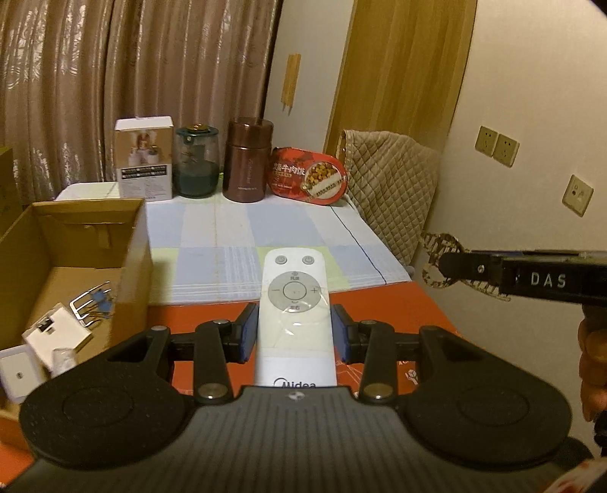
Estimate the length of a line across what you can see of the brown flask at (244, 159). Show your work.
Actual span: about 10.4 cm
Edges: (225, 157), (268, 162)
Apparent span = sqrt((268 - 225)^2 + (162 - 157)^2) = 43 px
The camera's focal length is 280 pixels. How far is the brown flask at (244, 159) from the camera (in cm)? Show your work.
Depth = focal length * actual span / apparent span = 280 * 10.4 / 43 = 67.7 cm
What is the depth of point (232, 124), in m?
0.601
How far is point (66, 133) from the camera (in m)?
1.107
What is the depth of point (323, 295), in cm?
16.0
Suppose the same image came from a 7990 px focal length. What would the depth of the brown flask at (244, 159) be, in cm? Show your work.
Depth = focal length * actual span / apparent span = 7990 * 10.4 / 43 = 1932.5 cm
